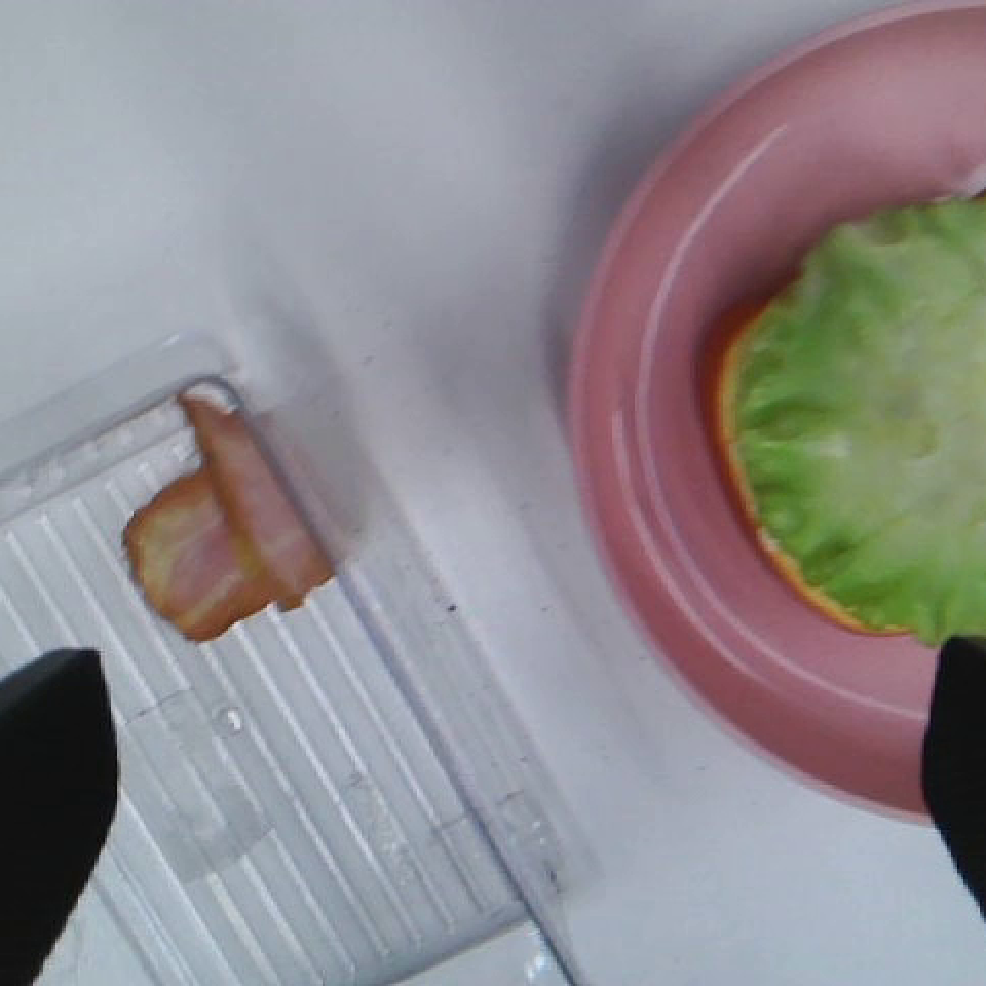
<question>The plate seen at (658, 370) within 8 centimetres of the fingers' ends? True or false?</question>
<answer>false</answer>
